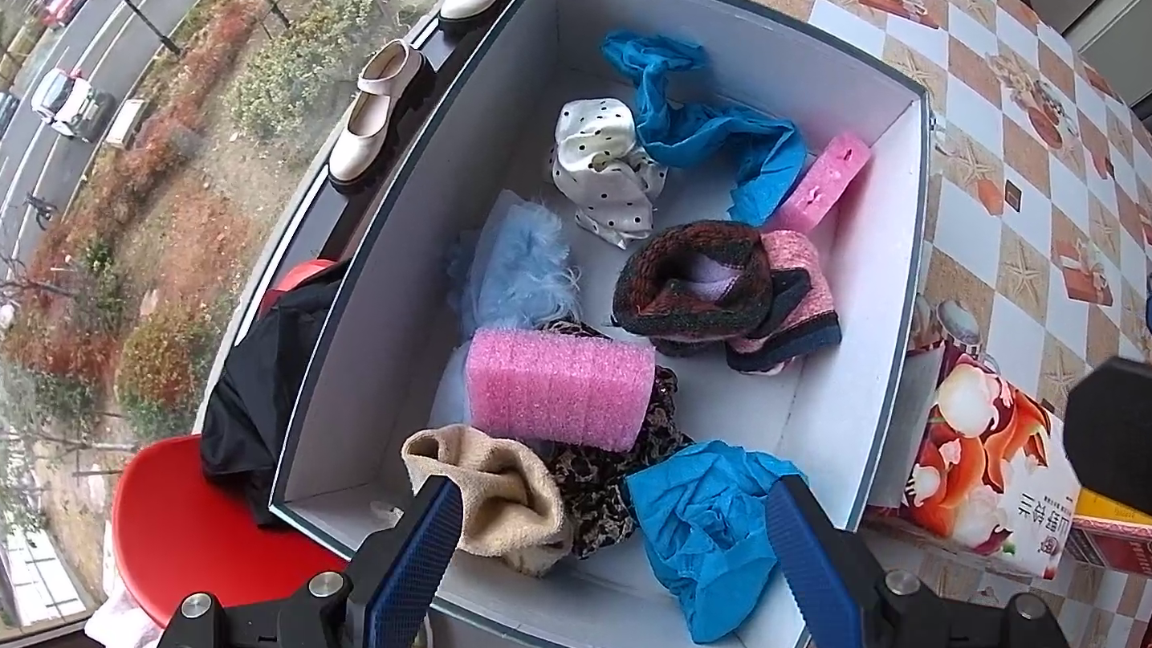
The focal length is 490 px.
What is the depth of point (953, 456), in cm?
19.1
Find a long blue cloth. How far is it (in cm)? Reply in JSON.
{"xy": [706, 128], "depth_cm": 23.6}
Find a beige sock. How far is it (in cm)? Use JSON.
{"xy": [497, 497], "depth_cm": 18.0}
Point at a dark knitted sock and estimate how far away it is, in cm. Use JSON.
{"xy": [690, 282], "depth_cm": 20.3}
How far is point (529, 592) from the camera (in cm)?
18.8
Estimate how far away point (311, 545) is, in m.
0.419
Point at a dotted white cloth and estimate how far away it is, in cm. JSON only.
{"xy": [605, 165], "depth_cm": 21.3}
